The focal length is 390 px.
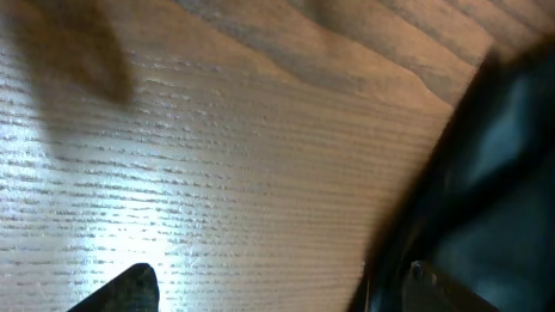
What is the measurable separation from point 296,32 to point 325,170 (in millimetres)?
58

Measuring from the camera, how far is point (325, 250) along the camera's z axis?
18.3cm

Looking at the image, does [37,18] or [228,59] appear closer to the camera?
[37,18]

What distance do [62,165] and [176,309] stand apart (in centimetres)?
7.9

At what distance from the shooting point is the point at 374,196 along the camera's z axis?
18.0 centimetres

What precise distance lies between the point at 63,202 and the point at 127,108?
0.04 m

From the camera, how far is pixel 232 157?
14.1 centimetres

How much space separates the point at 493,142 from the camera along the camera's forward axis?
181 mm

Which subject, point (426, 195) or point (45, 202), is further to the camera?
point (426, 195)

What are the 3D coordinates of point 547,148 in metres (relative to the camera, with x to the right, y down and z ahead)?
(0.135, -0.004, 0.190)

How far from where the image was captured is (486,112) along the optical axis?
0.578 feet

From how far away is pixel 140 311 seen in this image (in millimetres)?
87

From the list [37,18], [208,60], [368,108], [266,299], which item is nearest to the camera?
[37,18]

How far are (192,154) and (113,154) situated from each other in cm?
2.5

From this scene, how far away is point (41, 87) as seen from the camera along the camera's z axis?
4.25 inches

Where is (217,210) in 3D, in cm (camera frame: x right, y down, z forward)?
(-2.3, 2.1, 15.0)

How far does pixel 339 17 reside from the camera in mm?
132

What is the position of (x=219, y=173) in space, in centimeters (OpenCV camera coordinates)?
(-2.1, 0.6, 14.2)

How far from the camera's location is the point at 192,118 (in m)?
0.13

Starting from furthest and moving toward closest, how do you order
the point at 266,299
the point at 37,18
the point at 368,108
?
1. the point at 266,299
2. the point at 368,108
3. the point at 37,18

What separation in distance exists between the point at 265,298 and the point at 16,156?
0.12 meters

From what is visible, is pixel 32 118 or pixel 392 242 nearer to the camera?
pixel 32 118

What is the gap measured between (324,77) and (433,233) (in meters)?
0.11
